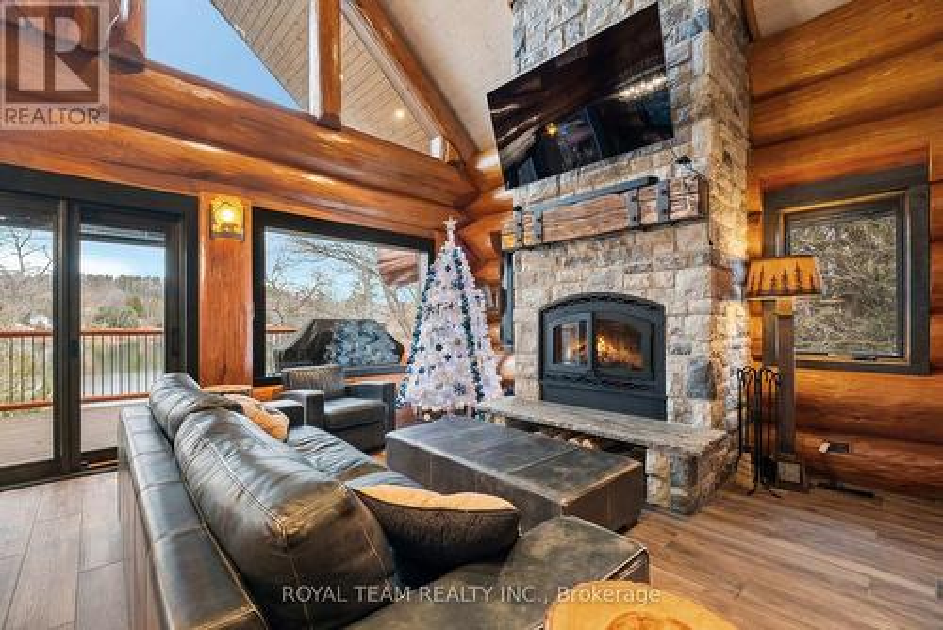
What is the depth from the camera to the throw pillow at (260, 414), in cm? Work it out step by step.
Edge pixels: (224, 394), (286, 438)
Real size across the view ≈ 44.6 cm
Size in pixels = √((286 - 224)² + (438 - 394)²) = 76 px
Focal length ≈ 430 px
Distance from the camera = focal length · real size / size in pixels = 430 · 44.6 / 76 = 252.3 cm
